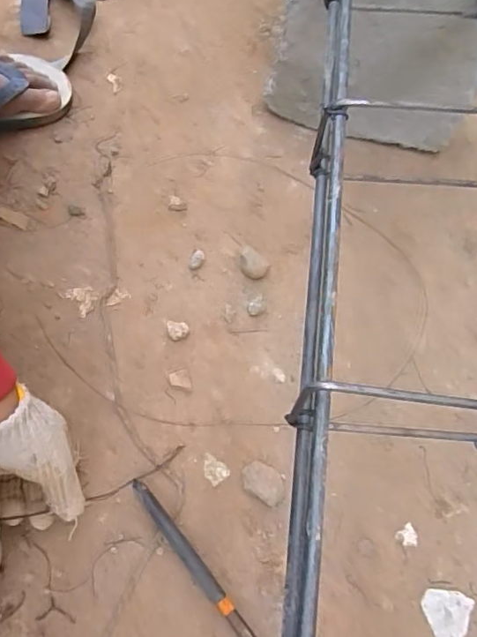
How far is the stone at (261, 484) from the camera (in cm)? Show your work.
Endpoints: (243, 469), (284, 496)
Actual span ≈ 4.4 cm
Apparent span = √((284 − 243)² + (496 − 469)²) = 49 px
Focal length ≈ 540 px
Distance = focal length × actual span / apparent span = 540 × 4.4 / 49 = 48.5 cm
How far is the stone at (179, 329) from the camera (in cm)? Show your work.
Endpoints: (166, 331), (190, 331)
Actual span ≈ 2.4 cm
Apparent span = 190 − 166 = 24 px
Distance = focal length × actual span / apparent span = 540 × 2.4 / 24 = 54.0 cm
